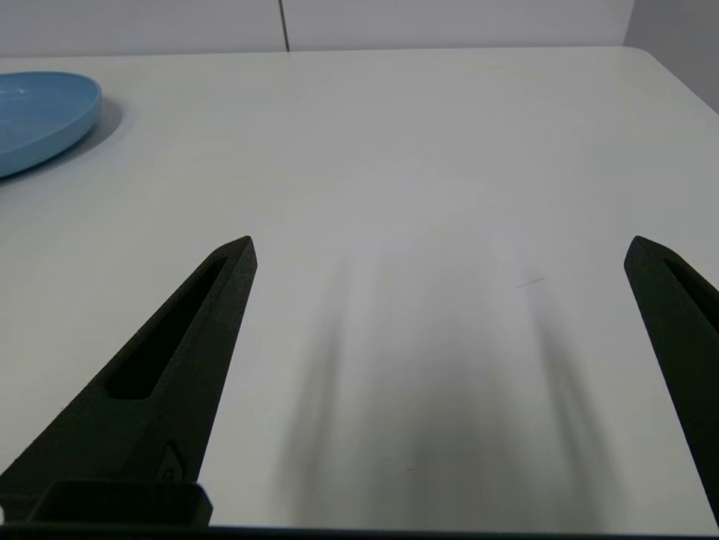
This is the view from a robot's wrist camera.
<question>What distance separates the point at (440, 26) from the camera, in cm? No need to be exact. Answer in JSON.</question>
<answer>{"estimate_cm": 52}</answer>
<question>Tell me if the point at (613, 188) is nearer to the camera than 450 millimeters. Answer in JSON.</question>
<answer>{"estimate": true}</answer>
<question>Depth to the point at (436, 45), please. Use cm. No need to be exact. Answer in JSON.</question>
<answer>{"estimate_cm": 54}</answer>
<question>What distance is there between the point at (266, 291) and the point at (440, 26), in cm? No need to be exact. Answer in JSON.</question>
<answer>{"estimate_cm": 40}</answer>
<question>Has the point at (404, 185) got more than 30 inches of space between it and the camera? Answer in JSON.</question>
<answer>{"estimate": false}</answer>
